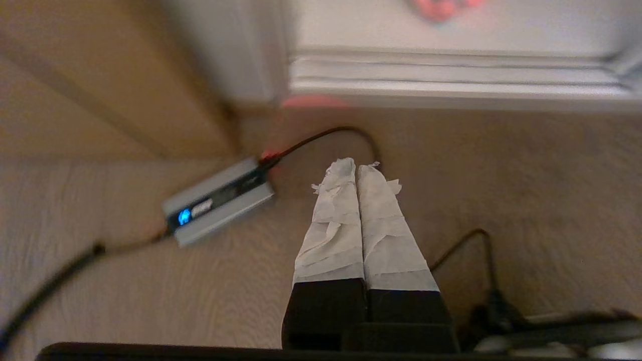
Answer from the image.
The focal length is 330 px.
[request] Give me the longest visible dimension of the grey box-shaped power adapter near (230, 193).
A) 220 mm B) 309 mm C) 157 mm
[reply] A
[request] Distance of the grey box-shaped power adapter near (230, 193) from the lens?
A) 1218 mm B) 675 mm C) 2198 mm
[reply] B
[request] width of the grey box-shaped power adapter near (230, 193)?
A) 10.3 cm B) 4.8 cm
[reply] A
